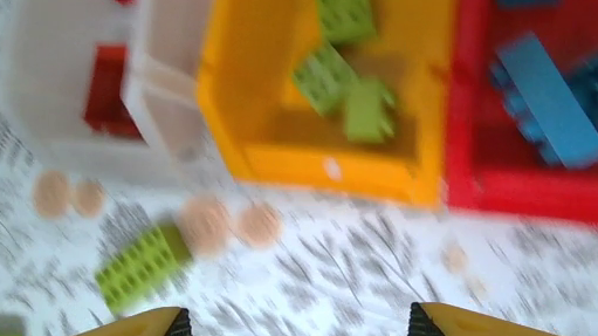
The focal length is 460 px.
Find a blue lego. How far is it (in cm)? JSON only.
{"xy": [552, 122], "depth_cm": 20.7}
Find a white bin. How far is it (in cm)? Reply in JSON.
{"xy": [63, 16], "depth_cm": 32.3}
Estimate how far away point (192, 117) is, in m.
0.301
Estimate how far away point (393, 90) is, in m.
0.270
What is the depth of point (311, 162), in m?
0.241
